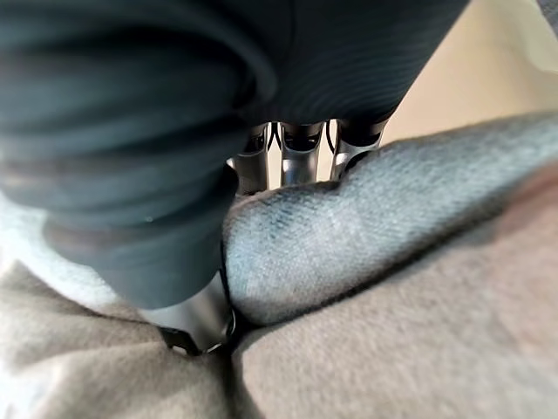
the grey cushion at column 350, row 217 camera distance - 7.2 cm
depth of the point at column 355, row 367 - 6.3 cm
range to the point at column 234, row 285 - 8.0 cm
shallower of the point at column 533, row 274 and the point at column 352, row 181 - the point at column 533, row 274
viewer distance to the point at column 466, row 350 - 5.3 cm
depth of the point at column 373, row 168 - 6.7 cm
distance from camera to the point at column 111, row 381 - 5.9 cm
